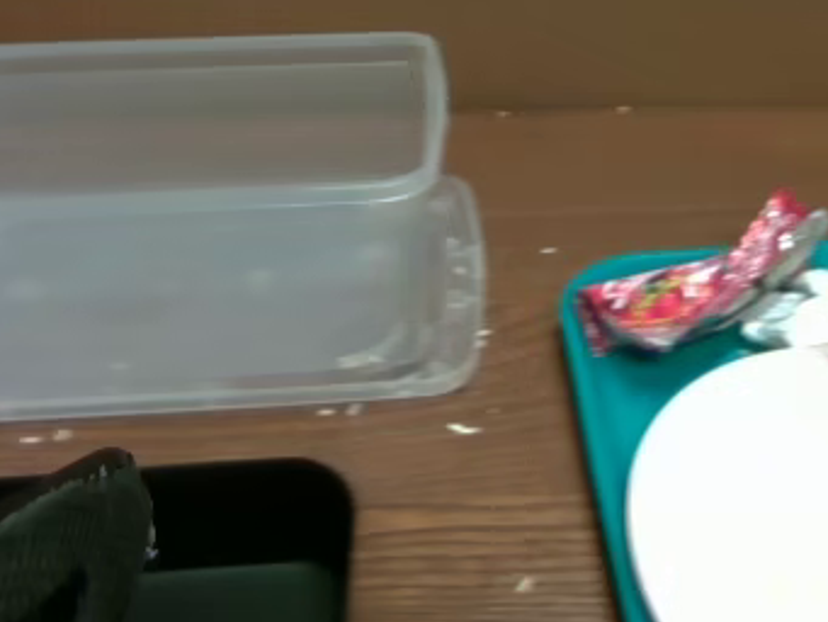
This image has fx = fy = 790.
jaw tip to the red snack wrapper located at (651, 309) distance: 28 cm.
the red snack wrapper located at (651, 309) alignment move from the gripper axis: Right: 6 cm; down: 13 cm.
